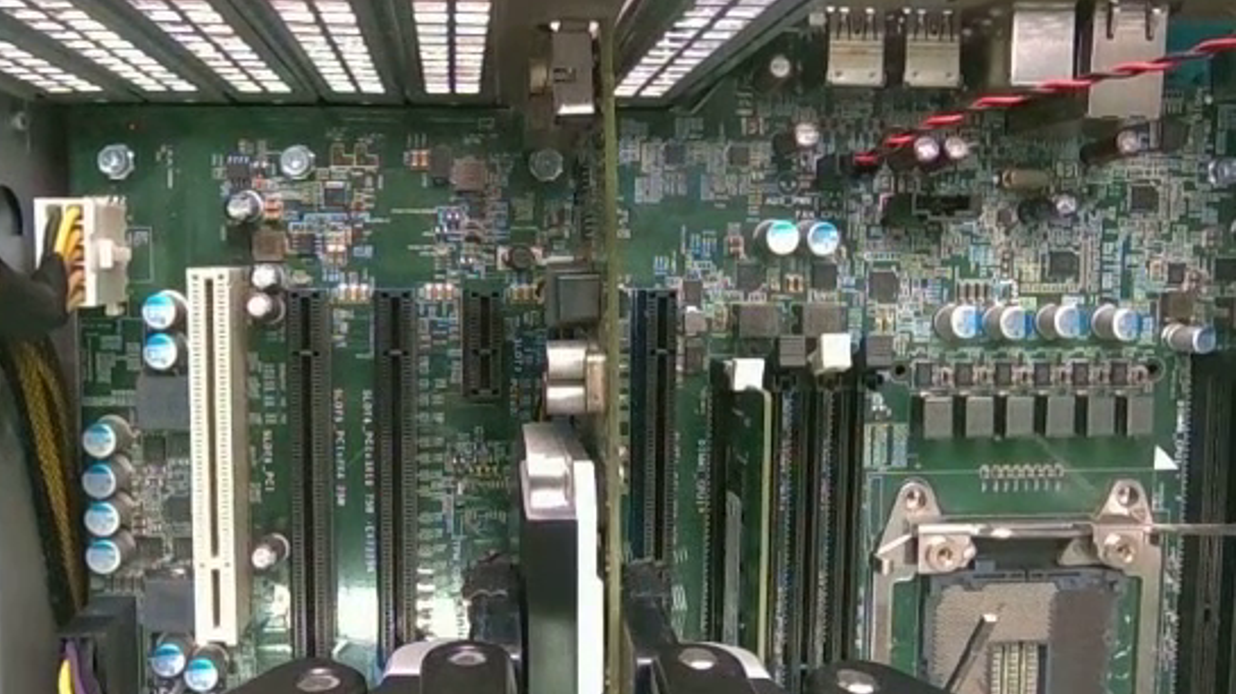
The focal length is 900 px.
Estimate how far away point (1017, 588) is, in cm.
22.4
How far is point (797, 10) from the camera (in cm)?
13.4
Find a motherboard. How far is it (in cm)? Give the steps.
Pixel: (901, 377)
Edge pixels: (79, 362), (1186, 427)
Size in pixels = sqrt((1186 - 79)^2 + (427 - 362)^2) = 1109 px
True size: about 27.6 cm
Distance from the camera = focal length * true size / size in pixels = 900 * 27.6 / 1109 = 22.4 cm
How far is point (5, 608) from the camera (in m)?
0.190
